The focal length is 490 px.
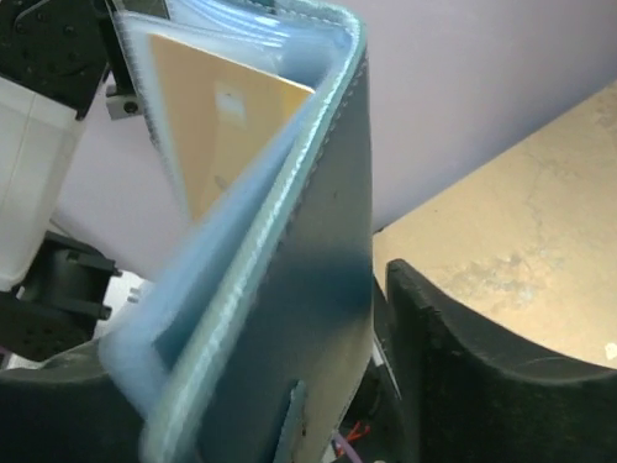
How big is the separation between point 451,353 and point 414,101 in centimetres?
64.8

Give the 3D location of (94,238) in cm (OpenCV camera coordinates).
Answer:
(-31.8, 1.1, 72.1)

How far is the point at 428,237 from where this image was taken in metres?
0.703

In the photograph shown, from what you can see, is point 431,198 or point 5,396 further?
point 431,198

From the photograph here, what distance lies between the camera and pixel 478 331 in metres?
0.090

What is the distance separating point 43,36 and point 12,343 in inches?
10.18

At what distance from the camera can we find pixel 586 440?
0.042 metres

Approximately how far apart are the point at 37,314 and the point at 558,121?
2.317 ft

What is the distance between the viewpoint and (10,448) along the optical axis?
0.042 metres

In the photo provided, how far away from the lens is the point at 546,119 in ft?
2.408

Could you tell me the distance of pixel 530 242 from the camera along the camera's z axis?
603 mm

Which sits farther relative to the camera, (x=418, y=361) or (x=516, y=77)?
(x=516, y=77)

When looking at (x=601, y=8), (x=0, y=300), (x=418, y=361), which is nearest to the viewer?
(x=418, y=361)

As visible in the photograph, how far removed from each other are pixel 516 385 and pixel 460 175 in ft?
2.502

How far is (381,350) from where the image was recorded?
2.059 feet

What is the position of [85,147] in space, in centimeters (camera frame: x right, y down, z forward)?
(-29.4, -11.1, 63.6)

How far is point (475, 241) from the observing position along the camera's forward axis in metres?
0.652

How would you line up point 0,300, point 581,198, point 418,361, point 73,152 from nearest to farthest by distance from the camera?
1. point 418,361
2. point 73,152
3. point 0,300
4. point 581,198

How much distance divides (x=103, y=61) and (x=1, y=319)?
23.1 centimetres

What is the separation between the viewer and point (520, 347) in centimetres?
8.3

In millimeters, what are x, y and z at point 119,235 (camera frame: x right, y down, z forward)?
(-283, 5, 726)

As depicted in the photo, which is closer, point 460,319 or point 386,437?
point 460,319

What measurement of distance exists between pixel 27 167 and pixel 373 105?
47.5 cm
